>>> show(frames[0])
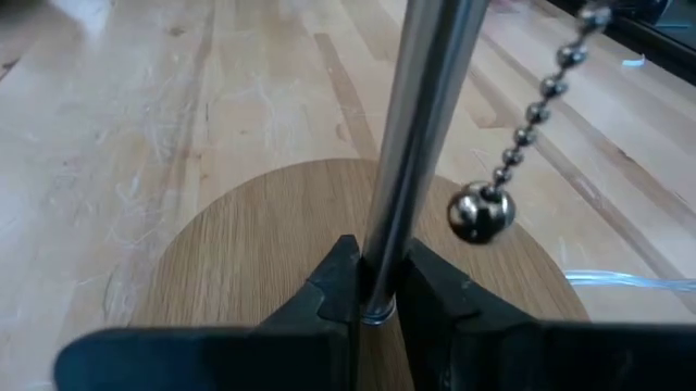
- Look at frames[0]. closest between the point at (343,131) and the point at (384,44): The point at (343,131).
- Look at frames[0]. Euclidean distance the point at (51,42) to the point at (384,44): 29 centimeters.
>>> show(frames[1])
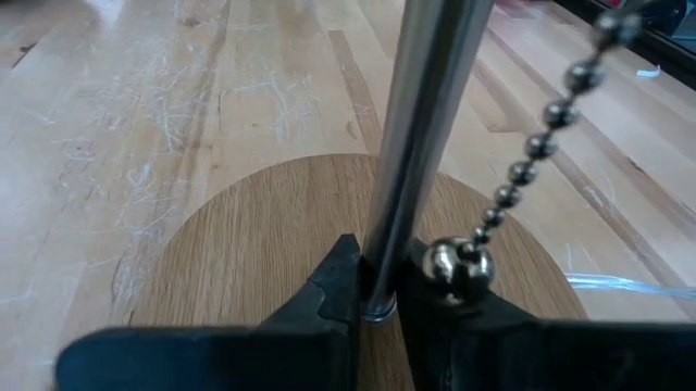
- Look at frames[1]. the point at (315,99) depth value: 25 centimeters.
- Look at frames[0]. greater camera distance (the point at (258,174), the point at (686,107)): The point at (686,107).
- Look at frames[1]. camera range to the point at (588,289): 16 centimeters.
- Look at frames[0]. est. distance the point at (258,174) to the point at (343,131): 7 centimeters.
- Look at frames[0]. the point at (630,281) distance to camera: 16 centimeters.
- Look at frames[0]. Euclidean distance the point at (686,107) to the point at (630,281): 22 centimeters.
